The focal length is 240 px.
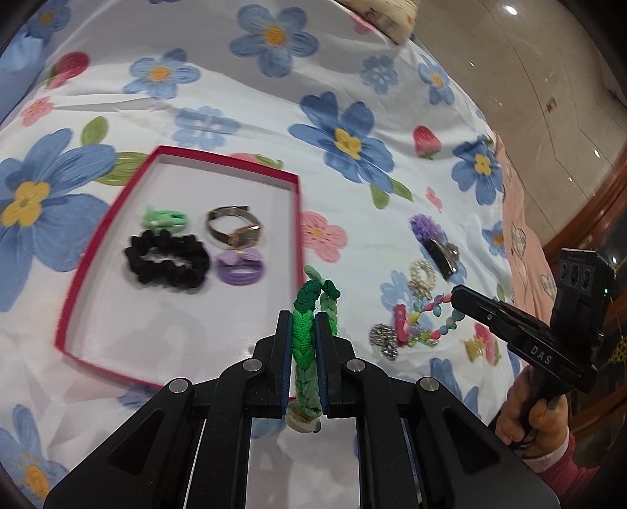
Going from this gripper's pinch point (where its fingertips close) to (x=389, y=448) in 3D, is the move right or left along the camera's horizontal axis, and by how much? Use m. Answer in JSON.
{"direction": "right", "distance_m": 0.022}

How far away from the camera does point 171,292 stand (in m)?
0.197

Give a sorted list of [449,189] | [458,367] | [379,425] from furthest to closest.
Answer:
[449,189] → [458,367] → [379,425]

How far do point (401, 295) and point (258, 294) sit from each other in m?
0.207

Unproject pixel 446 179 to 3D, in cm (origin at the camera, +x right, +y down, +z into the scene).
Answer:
(45.2, -24.5, 63.2)

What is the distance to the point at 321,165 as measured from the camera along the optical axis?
1.335 ft

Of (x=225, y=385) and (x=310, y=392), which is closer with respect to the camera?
(x=225, y=385)

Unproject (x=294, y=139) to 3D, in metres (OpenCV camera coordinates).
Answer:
(-0.013, -0.218, 0.410)

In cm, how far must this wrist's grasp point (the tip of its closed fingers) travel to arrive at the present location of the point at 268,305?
10.8

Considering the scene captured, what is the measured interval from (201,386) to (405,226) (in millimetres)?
464

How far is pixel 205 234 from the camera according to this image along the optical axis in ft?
0.819

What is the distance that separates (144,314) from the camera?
0.174 metres

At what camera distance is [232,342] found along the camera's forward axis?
196mm

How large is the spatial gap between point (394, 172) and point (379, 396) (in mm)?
600

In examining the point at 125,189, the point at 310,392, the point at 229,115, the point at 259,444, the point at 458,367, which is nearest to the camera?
the point at 310,392

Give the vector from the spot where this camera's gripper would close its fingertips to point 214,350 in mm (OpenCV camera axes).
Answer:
(-74, 44, 55)

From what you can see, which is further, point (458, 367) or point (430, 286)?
point (430, 286)

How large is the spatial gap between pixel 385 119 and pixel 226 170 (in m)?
0.457

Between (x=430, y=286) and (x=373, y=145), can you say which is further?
(x=373, y=145)

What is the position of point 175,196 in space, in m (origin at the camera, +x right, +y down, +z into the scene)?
(-0.155, -0.075, 0.261)

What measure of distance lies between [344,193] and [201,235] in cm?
24.7

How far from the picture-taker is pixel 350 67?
41.6 centimetres

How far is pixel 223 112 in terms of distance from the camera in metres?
0.356

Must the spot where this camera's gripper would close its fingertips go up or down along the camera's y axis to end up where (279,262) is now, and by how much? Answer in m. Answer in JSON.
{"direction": "up", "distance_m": 0.030}

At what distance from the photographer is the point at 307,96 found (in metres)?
0.437

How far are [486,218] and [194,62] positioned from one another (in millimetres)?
906

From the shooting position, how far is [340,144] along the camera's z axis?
0.491 meters
